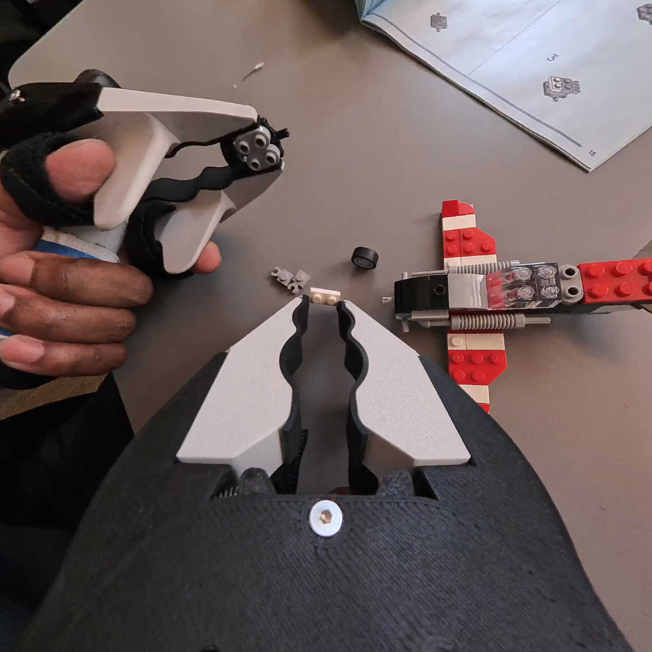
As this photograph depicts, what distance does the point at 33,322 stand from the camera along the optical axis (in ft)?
0.398

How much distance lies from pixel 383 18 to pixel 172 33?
0.212m

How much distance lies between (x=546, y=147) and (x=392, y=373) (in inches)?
6.45

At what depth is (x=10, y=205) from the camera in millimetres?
119

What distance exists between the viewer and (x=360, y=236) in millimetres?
169

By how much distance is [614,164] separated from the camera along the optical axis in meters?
0.142

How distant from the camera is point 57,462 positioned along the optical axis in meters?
0.260

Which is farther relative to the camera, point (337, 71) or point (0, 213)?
point (337, 71)

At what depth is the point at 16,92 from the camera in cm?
11.8

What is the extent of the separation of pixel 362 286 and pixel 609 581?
158mm

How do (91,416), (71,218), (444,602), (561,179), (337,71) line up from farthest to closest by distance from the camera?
(91,416) → (337,71) → (561,179) → (71,218) → (444,602)

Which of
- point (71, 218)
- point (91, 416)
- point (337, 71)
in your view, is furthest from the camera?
point (91, 416)

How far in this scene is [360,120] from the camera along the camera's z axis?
0.189 meters

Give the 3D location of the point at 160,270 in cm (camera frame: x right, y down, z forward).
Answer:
(-9.4, -3.1, 15.8)

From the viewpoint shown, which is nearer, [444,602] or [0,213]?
[444,602]

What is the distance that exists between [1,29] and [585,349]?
1635 mm

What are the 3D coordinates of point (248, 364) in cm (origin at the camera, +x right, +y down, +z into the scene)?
(-2.5, 1.2, 9.0)

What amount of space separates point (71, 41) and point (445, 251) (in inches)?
19.02

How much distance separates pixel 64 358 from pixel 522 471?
0.180 metres

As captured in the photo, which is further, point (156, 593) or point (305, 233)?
point (305, 233)

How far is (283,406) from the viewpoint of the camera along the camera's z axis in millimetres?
77

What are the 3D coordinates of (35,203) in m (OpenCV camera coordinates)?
(-0.116, -0.049, 0.112)

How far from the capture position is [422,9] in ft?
0.634
